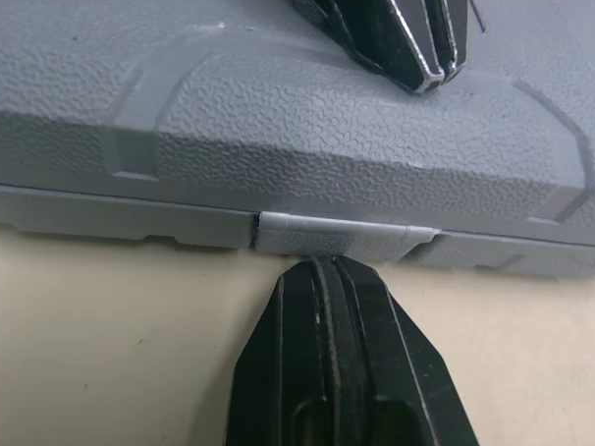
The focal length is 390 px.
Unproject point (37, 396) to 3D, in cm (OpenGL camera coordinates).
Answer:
(-5.3, -3.5, -7.7)

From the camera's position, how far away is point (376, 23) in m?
0.069

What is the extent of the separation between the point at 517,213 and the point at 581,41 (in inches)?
2.11

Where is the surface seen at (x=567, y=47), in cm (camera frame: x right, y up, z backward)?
(6.7, 4.3, -9.3)

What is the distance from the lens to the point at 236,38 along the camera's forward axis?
0.070 metres

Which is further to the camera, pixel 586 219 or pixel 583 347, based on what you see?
pixel 583 347

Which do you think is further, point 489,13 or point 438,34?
point 489,13

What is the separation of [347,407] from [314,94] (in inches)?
2.05

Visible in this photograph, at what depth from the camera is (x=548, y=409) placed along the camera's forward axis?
9.5cm

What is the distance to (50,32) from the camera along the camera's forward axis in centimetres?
6.3

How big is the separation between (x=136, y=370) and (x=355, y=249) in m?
0.055

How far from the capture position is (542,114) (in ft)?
0.254

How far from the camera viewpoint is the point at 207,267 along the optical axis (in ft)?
0.314

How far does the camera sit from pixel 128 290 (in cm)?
9.0

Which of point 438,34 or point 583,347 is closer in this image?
point 438,34

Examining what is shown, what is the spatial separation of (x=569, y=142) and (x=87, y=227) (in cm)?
10.2

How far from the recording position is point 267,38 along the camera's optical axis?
72mm

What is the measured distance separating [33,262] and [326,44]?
0.269 ft

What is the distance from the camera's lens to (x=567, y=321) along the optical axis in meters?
0.109

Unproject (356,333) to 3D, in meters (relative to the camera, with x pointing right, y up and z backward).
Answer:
(0.010, -0.019, -0.065)

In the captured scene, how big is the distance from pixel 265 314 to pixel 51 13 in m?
0.064
